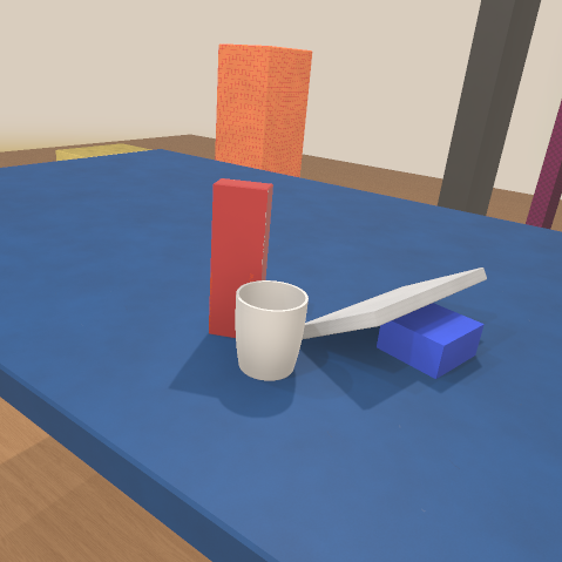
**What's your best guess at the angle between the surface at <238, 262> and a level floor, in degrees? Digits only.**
90

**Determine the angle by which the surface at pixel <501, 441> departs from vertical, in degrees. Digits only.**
90

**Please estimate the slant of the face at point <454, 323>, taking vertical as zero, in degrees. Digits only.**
90

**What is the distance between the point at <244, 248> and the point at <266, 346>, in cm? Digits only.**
7

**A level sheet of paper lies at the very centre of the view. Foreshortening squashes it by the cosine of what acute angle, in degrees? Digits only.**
67

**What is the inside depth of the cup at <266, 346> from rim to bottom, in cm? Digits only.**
5

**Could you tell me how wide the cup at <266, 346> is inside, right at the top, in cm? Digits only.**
4

